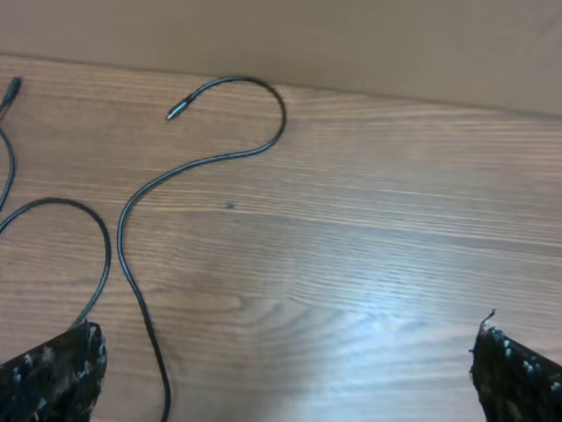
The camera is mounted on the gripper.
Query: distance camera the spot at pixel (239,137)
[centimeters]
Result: I'd say 43.9 cm.
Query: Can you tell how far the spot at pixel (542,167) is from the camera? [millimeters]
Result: It's roughly 423 mm from the lens.
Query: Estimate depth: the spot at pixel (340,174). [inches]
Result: I'd estimate 16.7 in.
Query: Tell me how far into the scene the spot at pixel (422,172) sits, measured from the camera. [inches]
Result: The camera is 16.6 in from the spot at pixel (422,172).
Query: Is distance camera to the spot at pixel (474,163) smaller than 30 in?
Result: Yes.
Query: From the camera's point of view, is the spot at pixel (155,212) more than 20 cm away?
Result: Yes.
